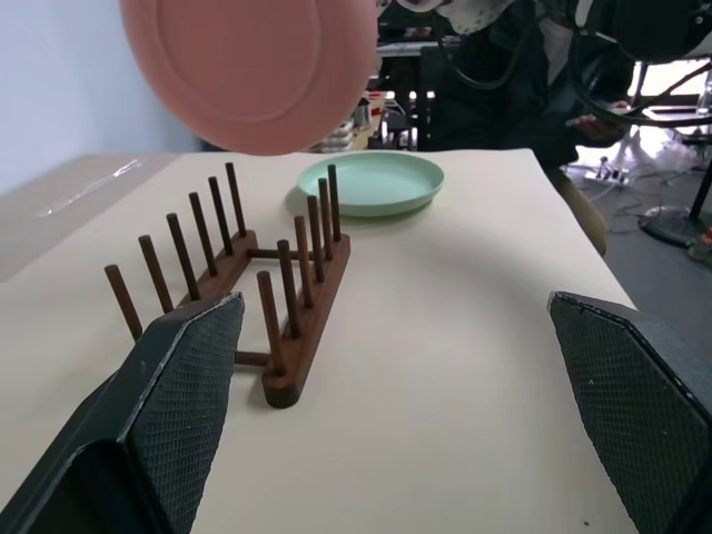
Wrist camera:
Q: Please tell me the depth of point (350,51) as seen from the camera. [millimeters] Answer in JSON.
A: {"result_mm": 303}
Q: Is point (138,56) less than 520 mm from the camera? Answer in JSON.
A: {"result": true}
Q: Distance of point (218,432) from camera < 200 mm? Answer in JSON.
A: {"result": true}
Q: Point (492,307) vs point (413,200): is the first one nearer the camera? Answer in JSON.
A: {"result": true}
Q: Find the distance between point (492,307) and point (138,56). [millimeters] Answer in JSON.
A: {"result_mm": 333}
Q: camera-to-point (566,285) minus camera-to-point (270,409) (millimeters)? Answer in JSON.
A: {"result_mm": 103}
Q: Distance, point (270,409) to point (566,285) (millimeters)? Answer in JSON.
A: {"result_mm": 269}
